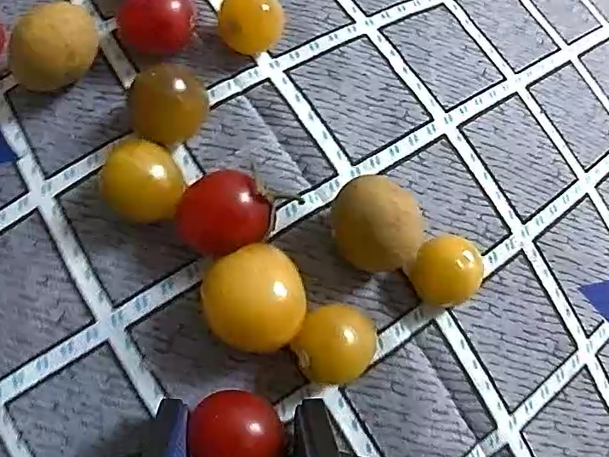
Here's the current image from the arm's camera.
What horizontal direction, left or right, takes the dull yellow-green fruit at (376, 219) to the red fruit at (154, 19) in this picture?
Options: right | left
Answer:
left
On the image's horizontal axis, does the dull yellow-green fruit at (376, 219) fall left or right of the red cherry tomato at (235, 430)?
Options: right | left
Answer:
right
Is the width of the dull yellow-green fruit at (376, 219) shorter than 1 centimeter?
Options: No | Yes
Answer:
No
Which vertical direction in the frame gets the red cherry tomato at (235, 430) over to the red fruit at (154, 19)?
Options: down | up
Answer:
up
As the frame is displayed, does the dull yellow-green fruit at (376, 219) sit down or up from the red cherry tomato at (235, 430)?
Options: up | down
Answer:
up
